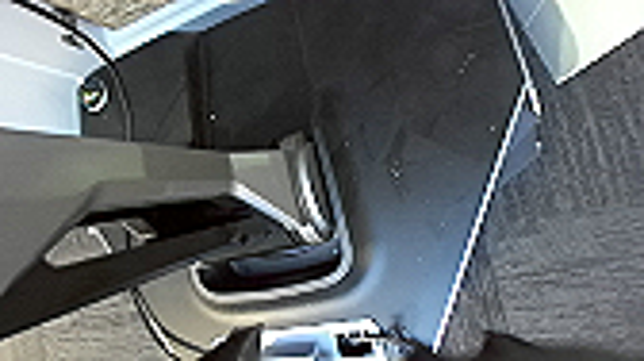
Question: hey which is further back, pixel (473, 159) or pixel (166, 55)
Answer: pixel (166, 55)

Question: Of the two, pixel (576, 286) and pixel (354, 48), which is closest to the camera?
Answer: pixel (354, 48)

Question: Work out how far pixel (151, 97) is from the camera's viewpoint. Report lengths in inches.
Answer: 20.4 in

Question: Which is closest to the camera between pixel (615, 193) and pixel (454, 205)?
Answer: pixel (454, 205)

Question: Please give distance of pixel (454, 205) from pixel (354, 48). Report lengths in inches.
Answer: 8.8 in

